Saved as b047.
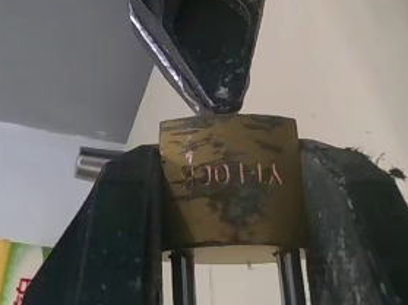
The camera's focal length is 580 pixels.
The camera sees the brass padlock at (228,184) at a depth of 94 millimeters.
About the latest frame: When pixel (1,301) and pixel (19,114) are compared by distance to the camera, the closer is pixel (1,301).
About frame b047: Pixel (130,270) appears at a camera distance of 68 millimeters.
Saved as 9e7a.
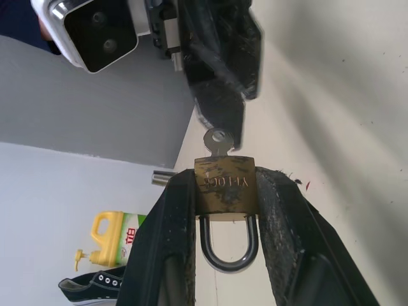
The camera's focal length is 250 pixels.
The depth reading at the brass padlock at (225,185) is 88 millimeters.
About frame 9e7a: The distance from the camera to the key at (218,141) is 112 millimeters.
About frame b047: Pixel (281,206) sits 94 millimeters from the camera.
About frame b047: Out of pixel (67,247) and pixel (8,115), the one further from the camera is pixel (8,115).
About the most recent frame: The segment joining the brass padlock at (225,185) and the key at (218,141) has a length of 29 millimeters.
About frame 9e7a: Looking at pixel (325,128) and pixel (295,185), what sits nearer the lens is pixel (295,185).
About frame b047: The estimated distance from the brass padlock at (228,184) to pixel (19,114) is 895 millimeters.
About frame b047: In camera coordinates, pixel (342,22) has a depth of 273 millimeters.
